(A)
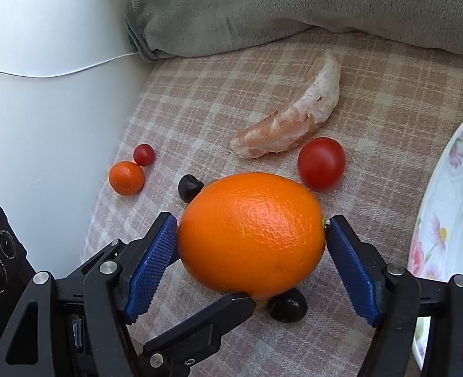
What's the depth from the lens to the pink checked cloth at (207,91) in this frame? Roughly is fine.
0.25 m

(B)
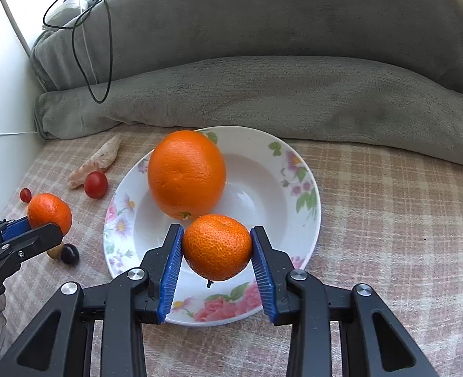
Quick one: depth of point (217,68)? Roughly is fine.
0.23 m

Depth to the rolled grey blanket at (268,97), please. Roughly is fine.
0.23 m

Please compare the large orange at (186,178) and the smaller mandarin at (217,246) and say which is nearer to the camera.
the smaller mandarin

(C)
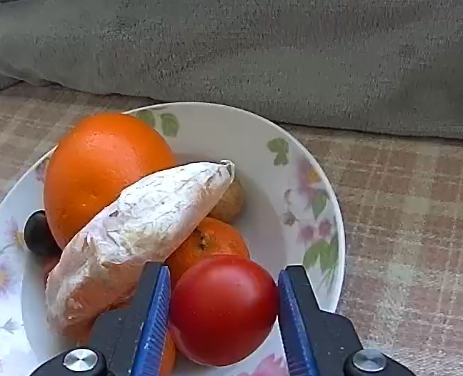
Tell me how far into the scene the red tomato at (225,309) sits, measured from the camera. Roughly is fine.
0.12 m

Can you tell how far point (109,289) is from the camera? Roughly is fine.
0.15 m

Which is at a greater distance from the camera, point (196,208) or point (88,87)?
point (88,87)

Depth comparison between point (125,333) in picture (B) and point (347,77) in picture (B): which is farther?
point (347,77) in picture (B)

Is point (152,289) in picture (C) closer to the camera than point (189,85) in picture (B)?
yes

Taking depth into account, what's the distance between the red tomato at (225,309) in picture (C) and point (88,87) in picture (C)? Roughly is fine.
0.24 m

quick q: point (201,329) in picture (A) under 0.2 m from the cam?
yes

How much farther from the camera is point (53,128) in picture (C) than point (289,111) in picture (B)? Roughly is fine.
0.08 m

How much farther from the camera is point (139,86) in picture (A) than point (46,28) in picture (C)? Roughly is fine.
0.08 m

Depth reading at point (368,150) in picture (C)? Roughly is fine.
0.24 m

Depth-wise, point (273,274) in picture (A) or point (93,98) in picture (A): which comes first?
point (273,274) in picture (A)

